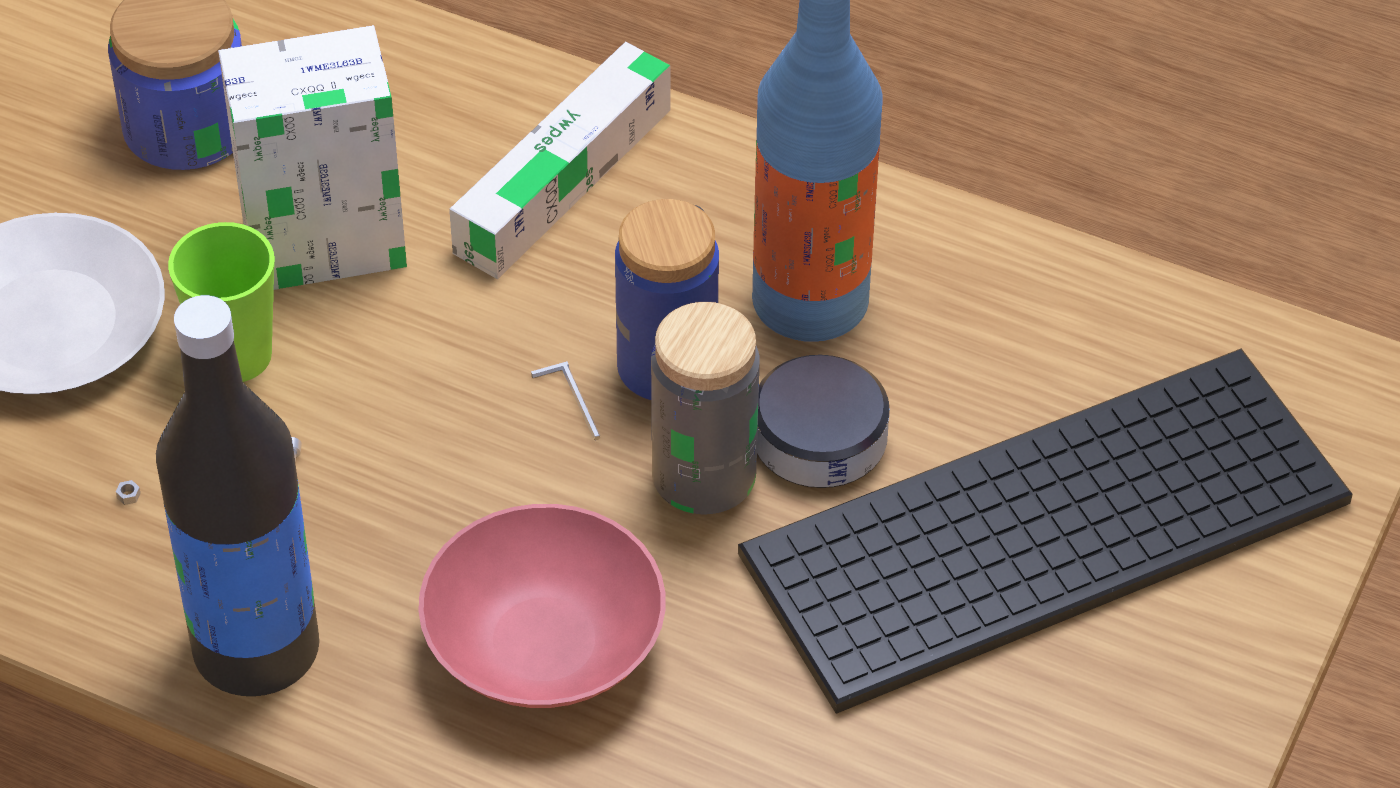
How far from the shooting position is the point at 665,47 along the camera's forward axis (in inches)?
132.24

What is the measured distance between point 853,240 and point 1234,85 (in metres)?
1.272

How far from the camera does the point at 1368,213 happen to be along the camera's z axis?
322.7 centimetres

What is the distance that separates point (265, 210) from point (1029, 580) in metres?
0.535

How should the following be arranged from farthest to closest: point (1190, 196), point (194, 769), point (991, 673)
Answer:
point (1190, 196) > point (194, 769) > point (991, 673)

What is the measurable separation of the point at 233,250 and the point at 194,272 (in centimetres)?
2.8

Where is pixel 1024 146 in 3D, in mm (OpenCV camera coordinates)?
(309, -235, 3278)

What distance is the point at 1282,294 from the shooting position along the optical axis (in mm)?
3163

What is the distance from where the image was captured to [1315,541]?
83.18 inches

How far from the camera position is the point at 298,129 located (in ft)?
6.981

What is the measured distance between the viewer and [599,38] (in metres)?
3.366

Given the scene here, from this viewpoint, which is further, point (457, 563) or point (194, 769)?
point (194, 769)

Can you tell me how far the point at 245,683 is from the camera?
2.025 meters

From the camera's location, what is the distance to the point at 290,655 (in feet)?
6.626

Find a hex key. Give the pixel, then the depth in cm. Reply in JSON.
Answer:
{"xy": [575, 392], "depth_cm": 217.8}

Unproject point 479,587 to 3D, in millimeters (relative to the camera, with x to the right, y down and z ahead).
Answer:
(-132, 116, 2070)

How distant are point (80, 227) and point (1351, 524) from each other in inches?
32.89

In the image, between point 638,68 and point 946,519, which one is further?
point 638,68
